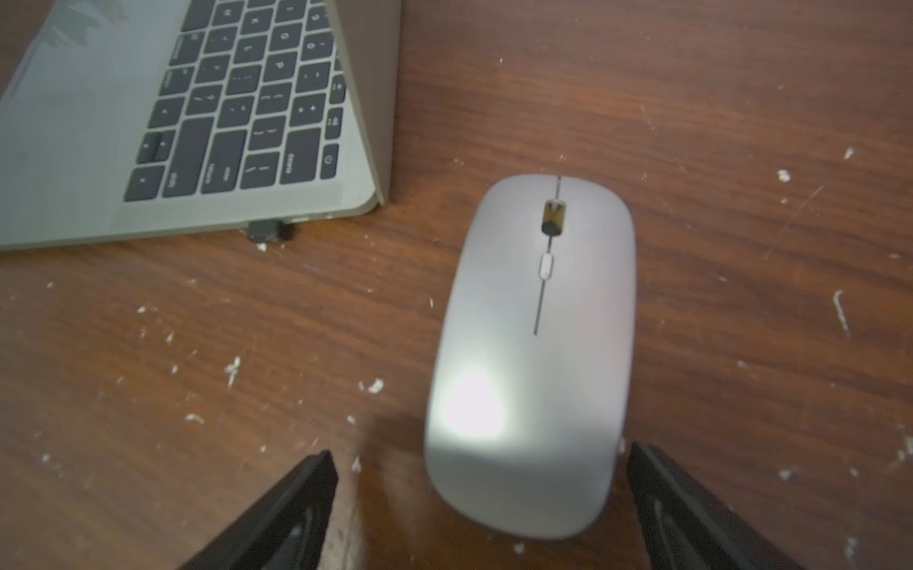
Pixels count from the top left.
Input: Should the end effector go left or right so it's aligned with the wireless mouse receiver? Tell me briefly.
Output: I'm going with left.
Input: Should the end effector go left or right so it's aligned with the silver mouse? Tell me briefly.
Output: I'm going with right.
Input: how far do the fingers have to go forward to get to the silver mouse
Tell me briefly.
Output: The silver mouse: 1.1 centimetres.
Input: What distance along the pointing axis separates the jaws from the wireless mouse receiver? Tell me briefly.
Output: Estimated 6.7 centimetres.
Input: in my own camera frame should I move up or down so I'm pointing straight at the wireless mouse receiver
Tell me briefly.
Output: Move the hand up.
